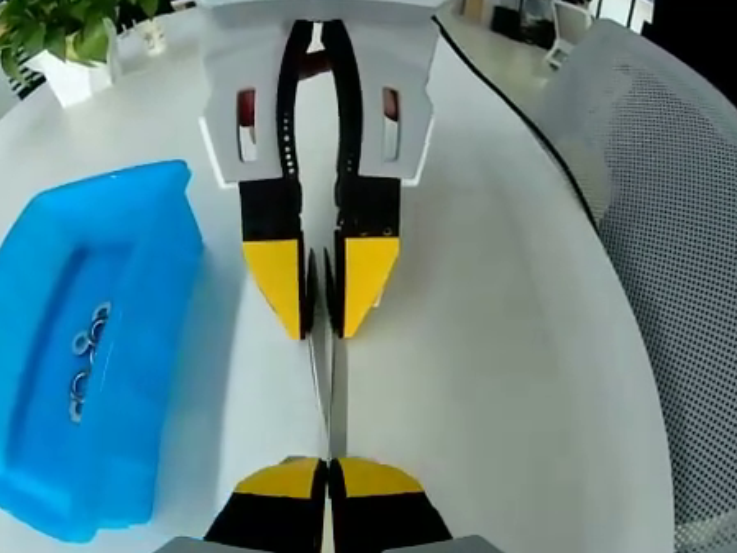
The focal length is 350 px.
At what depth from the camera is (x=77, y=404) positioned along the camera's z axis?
0.367ft

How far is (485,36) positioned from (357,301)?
4.923 meters

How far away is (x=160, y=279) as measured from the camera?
0.125 m

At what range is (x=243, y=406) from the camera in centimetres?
12.8

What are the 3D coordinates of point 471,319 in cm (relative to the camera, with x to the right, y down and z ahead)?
(5.0, 2.0, 16.0)

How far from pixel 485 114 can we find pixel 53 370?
15.46 inches

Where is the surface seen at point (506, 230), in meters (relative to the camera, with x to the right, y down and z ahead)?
(0.085, -0.029, 0.199)

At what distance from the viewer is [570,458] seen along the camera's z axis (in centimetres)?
11.9

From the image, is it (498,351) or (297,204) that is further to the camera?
(498,351)

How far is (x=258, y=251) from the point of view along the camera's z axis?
0.400 ft

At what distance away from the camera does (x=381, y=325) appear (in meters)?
0.156

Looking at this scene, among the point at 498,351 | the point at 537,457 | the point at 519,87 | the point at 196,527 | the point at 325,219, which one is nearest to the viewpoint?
the point at 196,527

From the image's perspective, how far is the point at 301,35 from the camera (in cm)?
10.3

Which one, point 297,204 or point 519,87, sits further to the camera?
point 519,87

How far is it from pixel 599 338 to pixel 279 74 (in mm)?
194

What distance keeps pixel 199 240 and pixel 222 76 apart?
97mm

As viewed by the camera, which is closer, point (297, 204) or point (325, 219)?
point (297, 204)

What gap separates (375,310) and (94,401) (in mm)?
122

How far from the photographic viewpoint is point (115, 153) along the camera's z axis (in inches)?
9.88

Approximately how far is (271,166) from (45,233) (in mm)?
165

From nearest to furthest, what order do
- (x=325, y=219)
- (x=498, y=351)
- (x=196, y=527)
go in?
(x=196, y=527)
(x=498, y=351)
(x=325, y=219)

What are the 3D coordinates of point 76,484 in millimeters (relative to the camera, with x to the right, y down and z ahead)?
(-80, 58, 57)

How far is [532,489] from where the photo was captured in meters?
0.112
